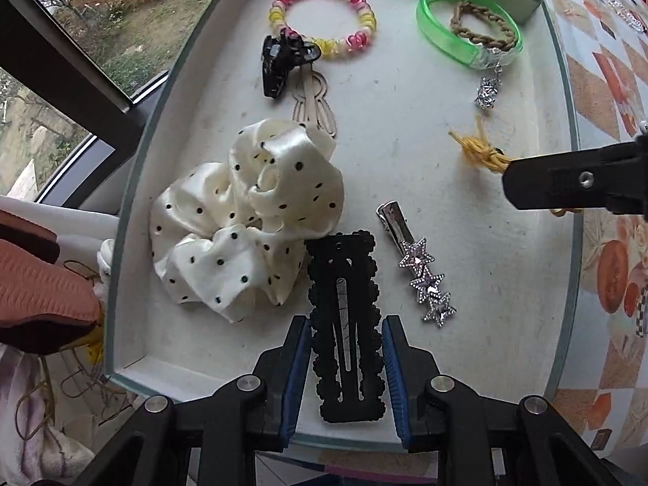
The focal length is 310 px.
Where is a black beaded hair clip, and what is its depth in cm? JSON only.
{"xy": [344, 318], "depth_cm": 12.4}
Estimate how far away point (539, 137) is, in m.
0.161
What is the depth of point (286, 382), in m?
0.080
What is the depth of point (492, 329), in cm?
14.8
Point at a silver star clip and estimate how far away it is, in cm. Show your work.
Position in the image: (417, 258)
Edge pixels: (412, 243), (419, 276)
Span in pixels = √((419 - 412)² + (276 - 243)²) = 34 px
Actual span ≈ 1.6 cm
Depth = focal length × actual span / span in pixels = 310 × 1.6 / 34 = 14.6 cm
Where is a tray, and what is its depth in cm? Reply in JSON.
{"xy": [509, 265], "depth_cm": 15.1}
